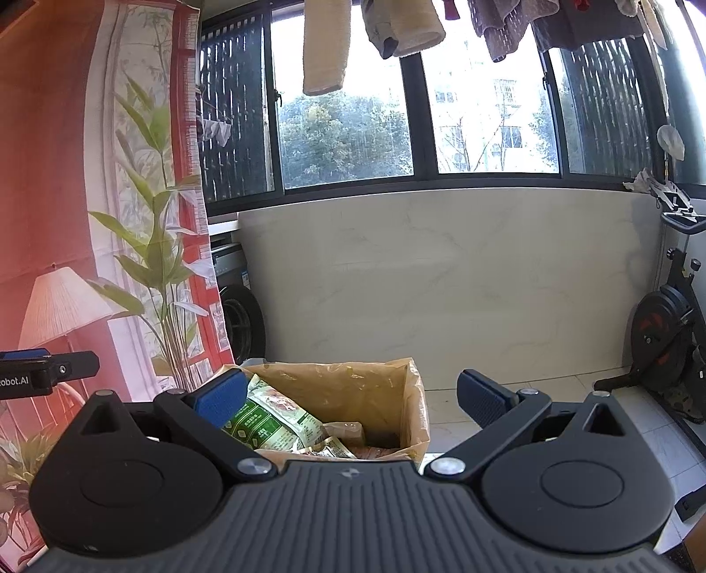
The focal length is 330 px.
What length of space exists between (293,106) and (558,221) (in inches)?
55.47

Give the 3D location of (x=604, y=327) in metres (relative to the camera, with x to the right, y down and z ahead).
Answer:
(1.302, 0.179, 1.329)

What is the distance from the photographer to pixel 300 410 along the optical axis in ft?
1.388

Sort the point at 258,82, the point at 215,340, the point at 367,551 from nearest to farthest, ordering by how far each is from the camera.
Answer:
the point at 367,551
the point at 215,340
the point at 258,82

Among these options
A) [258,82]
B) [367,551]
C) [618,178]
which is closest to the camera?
[367,551]

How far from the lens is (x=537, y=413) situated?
0.072 meters

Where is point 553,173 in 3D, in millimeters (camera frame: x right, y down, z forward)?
(1000, -597, 1341)

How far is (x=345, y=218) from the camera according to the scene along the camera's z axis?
1.442m

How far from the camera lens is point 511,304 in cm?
141.1

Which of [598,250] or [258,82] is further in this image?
[258,82]

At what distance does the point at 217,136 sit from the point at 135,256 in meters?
1.169

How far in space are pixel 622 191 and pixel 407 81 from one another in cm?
120.4

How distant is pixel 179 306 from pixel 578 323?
168.4 centimetres

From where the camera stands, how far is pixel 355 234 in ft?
4.764

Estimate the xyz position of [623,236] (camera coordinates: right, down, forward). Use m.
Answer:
(1.341, -0.276, 1.202)

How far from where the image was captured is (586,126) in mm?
1241

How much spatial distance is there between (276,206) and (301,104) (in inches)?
22.04

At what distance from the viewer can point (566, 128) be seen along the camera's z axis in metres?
1.261

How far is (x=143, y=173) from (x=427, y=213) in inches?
43.95

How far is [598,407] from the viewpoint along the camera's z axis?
6.8 centimetres

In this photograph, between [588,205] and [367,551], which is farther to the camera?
[588,205]

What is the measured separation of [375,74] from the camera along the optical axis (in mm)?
1370

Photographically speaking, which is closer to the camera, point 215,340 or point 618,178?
point 215,340
